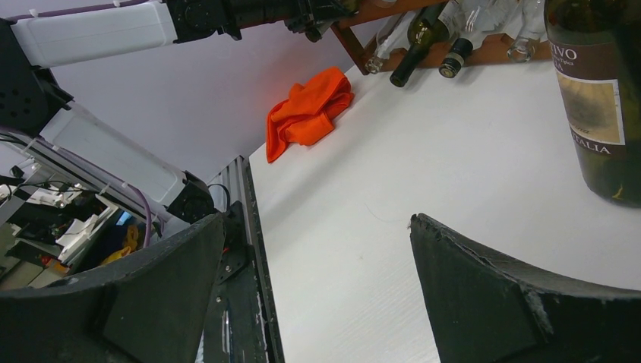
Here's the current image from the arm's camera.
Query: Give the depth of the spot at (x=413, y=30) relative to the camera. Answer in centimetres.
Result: 57.5 centimetres from the camera.
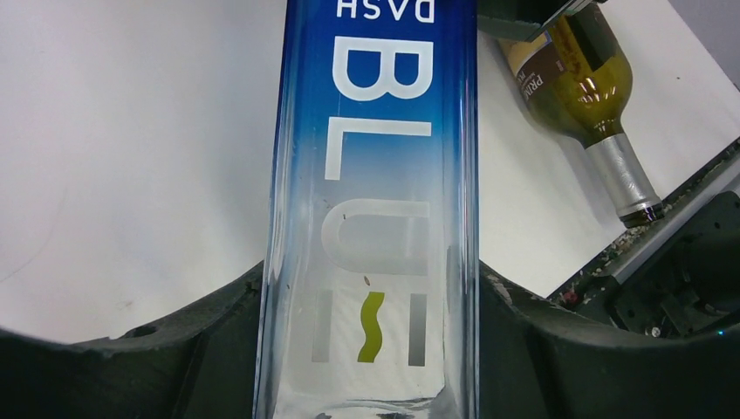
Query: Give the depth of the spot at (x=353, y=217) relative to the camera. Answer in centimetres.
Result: 10.6 centimetres from the camera.
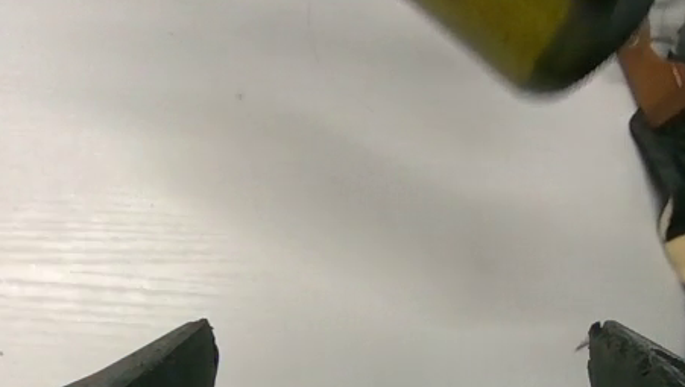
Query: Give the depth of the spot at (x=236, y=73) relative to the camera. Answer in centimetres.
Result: 40.7 centimetres from the camera.
